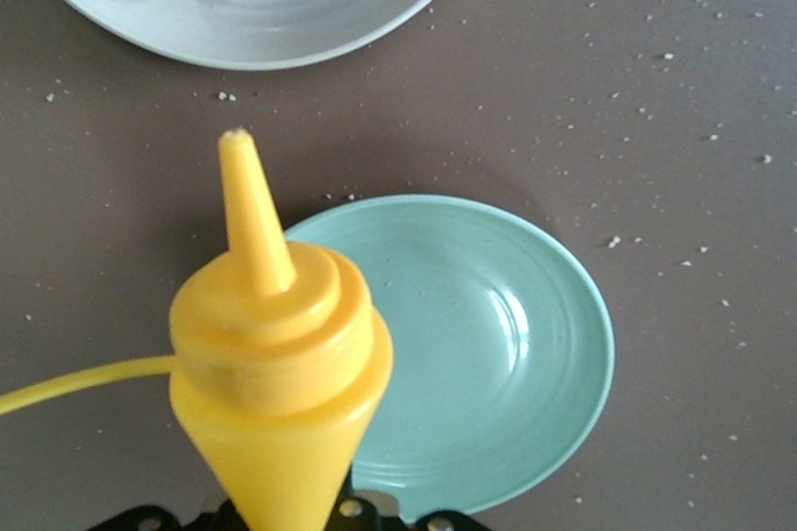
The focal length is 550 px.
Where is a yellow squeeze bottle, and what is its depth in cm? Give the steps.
Location: (283, 342)
Edge pixels: (173, 342), (378, 401)
Apparent size = √((378 − 173)² + (401 − 342)²) = 213 px
Actual size ≈ 3.7 cm
Depth = focal length × actual size / apparent size = 550 × 3.7 / 213 = 9.6 cm
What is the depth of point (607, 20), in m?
0.214
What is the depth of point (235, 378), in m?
0.087
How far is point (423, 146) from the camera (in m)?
0.238
